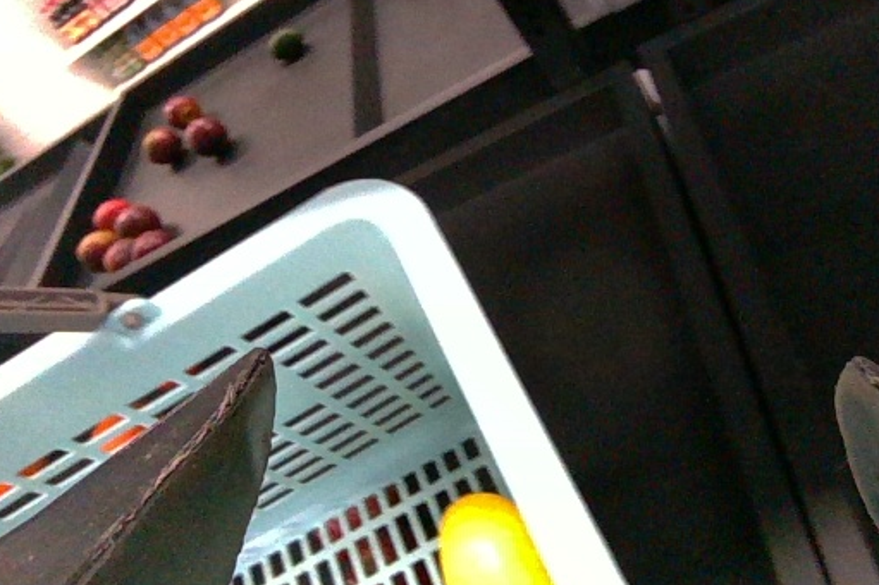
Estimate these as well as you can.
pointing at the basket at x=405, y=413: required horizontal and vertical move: Left by 6.3 cm; down by 22.3 cm.
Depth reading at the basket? Roughly 39.6 cm.
